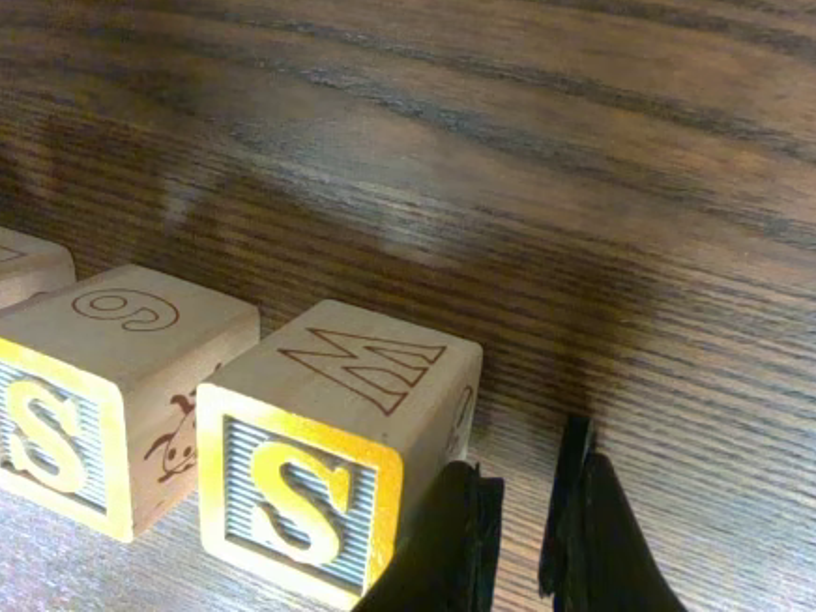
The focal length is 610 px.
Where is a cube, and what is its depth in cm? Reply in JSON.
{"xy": [92, 358], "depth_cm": 8.7}
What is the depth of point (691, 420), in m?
0.094
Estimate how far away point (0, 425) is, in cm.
9.6
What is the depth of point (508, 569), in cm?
11.3
